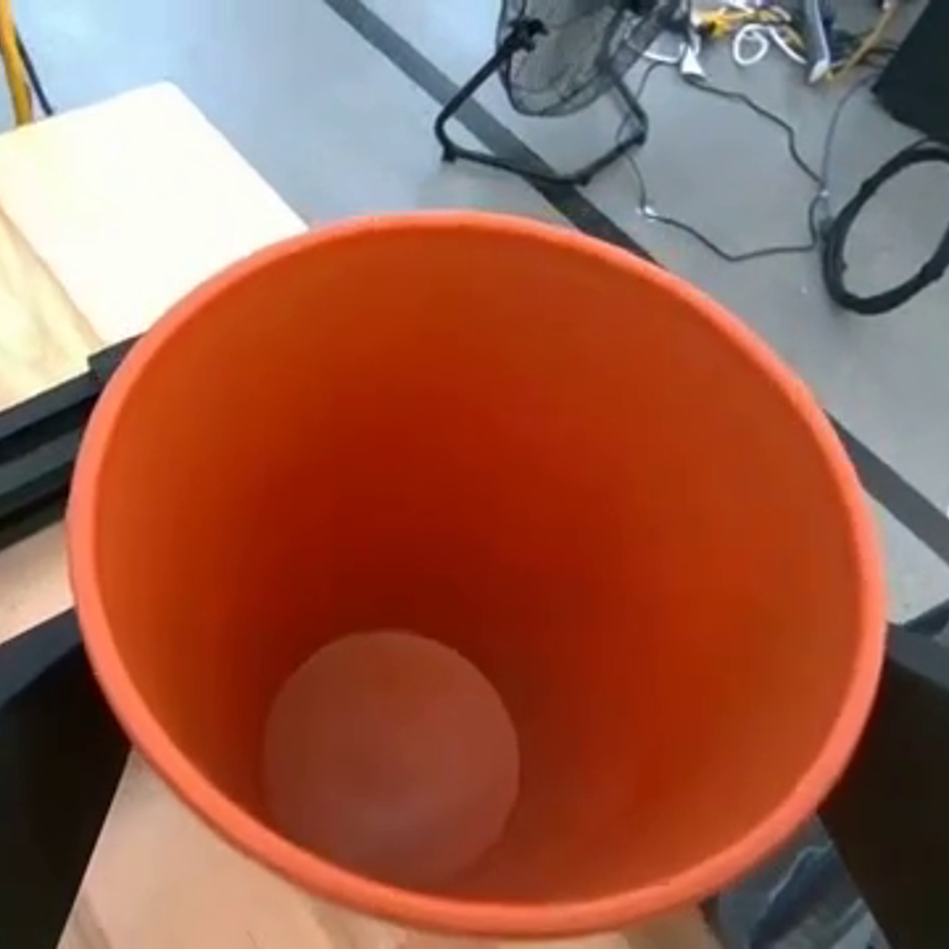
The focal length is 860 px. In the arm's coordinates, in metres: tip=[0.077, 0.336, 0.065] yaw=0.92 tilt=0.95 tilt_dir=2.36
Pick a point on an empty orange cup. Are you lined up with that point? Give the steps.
Empty orange cup: at (454, 657)
Spot straight below the gripper: (385, 753)
Error right in the picture ≈ 0.013 m
Error up in the picture ≈ 0.017 m
Picture right, in the arm's axes = (cos(yaw), sin(yaw)) = (cos(0.92), sin(0.92)) = (0.606, 0.796)
Picture up, in the arm's axes = (-sin(yaw), cos(yaw)) = (-0.796, 0.606)
Move = error right × picture right + error up × picture up = 0.013 × (0.606, 0.796) + 0.017 × (-0.796, 0.606) = (-0.006, 0.021) m
New position = tip + move = (0.077, 0.336) + (-0.006, 0.021) = (0.071, 0.357) m
Length of the move = √((-0.006)² + 0.021²) = 0.022 m
Lined up (within 0.02 m)? 0.022 ≥ 0.02, so no
